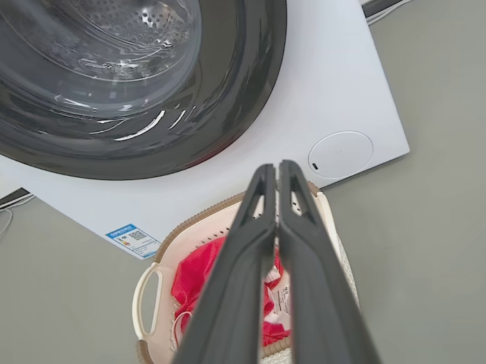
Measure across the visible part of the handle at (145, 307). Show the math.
True size ≈ 11.8 cm
Opposite edges: (139, 339), (154, 262)
Size in pixels = sqrt((154 - 139)^2 + (339 - 262)^2) = 78 px
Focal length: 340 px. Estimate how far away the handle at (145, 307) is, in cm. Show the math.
Depth = focal length * true size / size in pixels = 340 * 11.8 / 78 = 51.4 cm
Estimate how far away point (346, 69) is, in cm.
52.4
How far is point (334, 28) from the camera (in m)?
0.479
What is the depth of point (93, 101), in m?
0.515
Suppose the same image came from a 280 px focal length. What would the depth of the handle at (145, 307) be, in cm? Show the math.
Depth = focal length * true size / size in pixels = 280 * 11.8 / 78 = 42.4 cm
